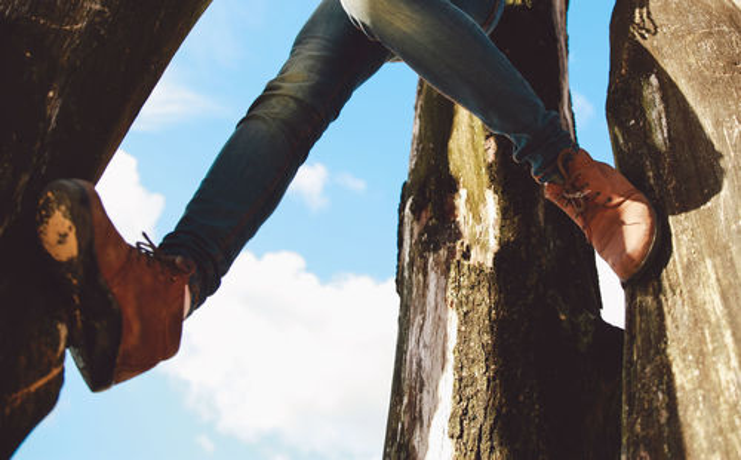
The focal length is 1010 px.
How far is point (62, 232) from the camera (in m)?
1.235
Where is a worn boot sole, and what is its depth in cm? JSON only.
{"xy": [80, 279], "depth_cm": 126.3}
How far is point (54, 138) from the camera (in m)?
1.324
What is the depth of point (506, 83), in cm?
153.4
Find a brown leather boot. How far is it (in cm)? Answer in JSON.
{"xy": [111, 287], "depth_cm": 128.3}
